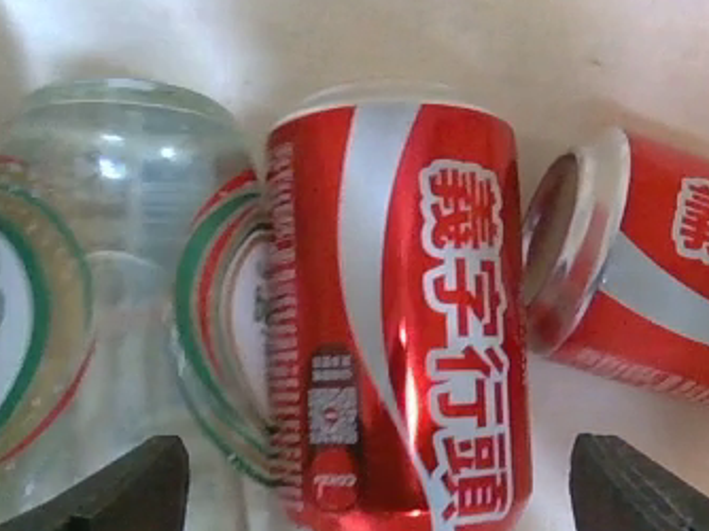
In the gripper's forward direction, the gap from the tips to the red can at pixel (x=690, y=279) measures 5.6cm.
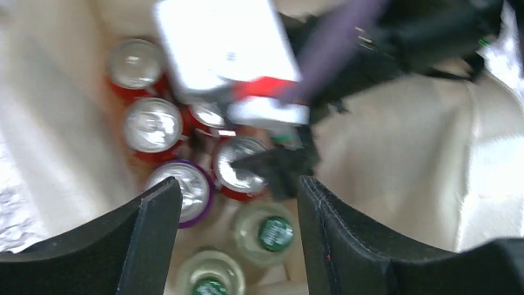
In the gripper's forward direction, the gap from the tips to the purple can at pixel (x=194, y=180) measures 9.3cm.
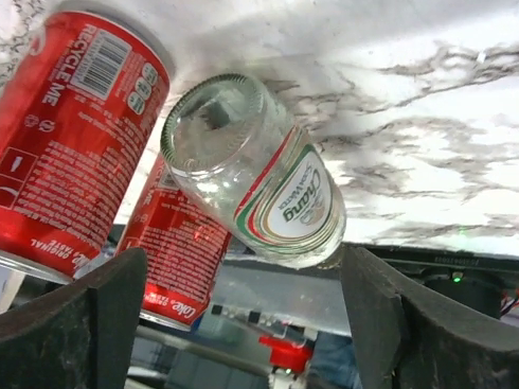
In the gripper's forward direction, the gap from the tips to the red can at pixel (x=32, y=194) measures 2.1cm.
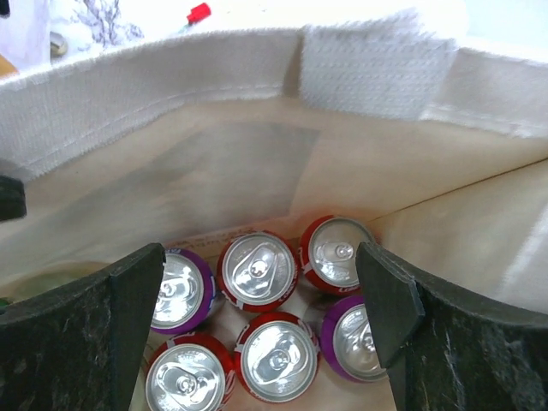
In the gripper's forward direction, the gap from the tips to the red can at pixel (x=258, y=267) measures 4.5cm.
